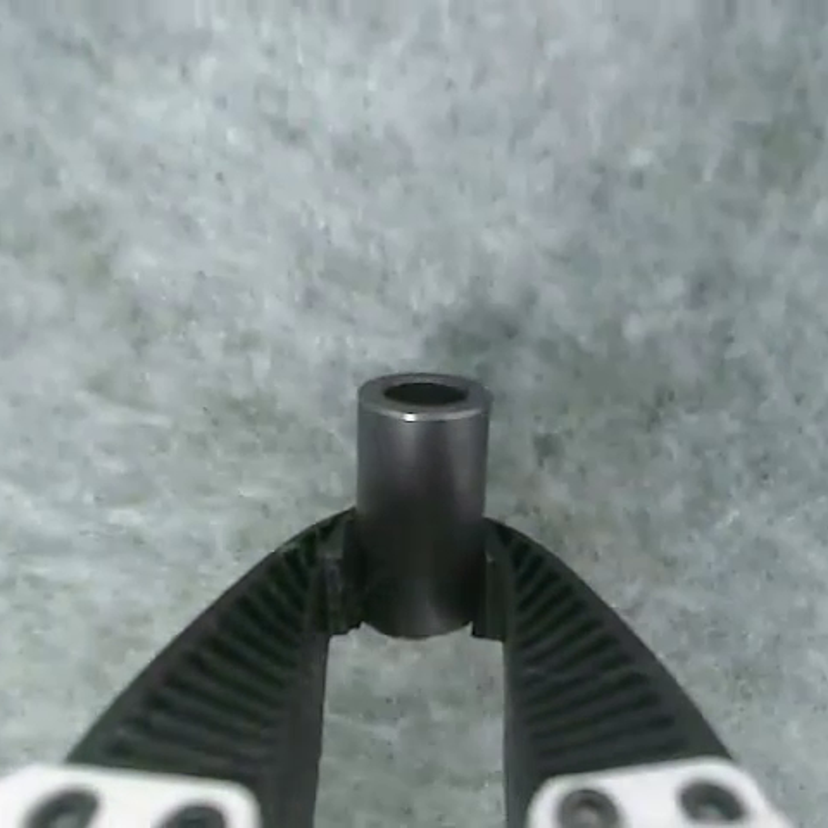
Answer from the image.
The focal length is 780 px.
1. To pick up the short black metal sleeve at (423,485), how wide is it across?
Looks like 0.8 inches.
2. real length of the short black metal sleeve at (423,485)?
It measures roughly 1.6 inches.
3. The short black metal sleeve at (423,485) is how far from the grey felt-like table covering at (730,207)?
About 2.9 inches.
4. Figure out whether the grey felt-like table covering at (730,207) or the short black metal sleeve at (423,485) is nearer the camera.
The nearer one is the short black metal sleeve.
